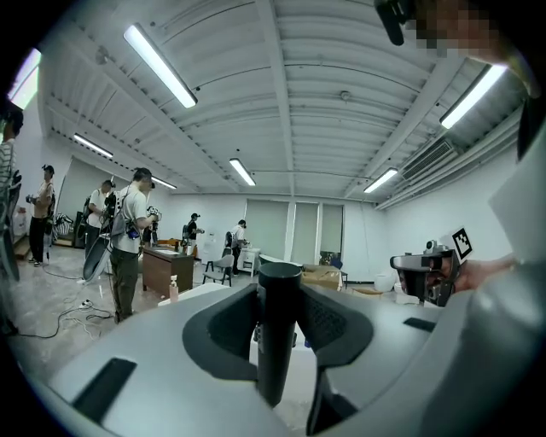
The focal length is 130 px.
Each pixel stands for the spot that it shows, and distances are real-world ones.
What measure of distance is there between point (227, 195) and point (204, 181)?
0.995 m

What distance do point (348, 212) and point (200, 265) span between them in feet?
17.639

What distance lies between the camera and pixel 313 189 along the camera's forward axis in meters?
4.120

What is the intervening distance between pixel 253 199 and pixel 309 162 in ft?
8.305

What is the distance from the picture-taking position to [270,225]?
4516 millimetres

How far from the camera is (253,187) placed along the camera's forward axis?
444.2 cm

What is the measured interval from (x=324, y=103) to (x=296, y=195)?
3065 mm

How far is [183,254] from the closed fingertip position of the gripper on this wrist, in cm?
231.4

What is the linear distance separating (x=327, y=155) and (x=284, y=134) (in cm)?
109.4

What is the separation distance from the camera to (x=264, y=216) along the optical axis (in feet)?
15.088

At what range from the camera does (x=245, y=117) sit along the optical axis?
1662 millimetres

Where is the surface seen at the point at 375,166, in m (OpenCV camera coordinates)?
(1.957, -1.046, 2.061)

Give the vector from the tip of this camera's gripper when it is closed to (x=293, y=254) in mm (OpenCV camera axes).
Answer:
(571, 1126, 4167)

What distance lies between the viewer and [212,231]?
14.955 ft

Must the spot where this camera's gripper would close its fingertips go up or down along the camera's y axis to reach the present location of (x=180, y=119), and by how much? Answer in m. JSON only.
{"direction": "up", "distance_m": 1.770}

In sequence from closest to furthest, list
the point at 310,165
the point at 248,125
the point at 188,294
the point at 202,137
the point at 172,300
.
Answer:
the point at 172,300 < the point at 188,294 < the point at 248,125 < the point at 202,137 < the point at 310,165

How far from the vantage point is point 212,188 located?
4.682 m

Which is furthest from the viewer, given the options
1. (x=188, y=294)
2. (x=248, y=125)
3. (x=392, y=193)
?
(x=392, y=193)

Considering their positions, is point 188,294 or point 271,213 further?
point 271,213

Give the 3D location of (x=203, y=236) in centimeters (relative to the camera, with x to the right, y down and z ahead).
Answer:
(-280.0, 65.0, 459.3)

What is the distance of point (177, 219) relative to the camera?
4.859 m

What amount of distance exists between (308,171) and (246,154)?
1.452 m

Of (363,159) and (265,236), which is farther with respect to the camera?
(265,236)

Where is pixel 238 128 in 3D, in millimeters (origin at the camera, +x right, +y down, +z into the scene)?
(-641, -1570, 1895)

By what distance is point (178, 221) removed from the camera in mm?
4835

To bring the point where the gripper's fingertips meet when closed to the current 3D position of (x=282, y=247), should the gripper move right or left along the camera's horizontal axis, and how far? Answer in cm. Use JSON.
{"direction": "right", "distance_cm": 22.5}
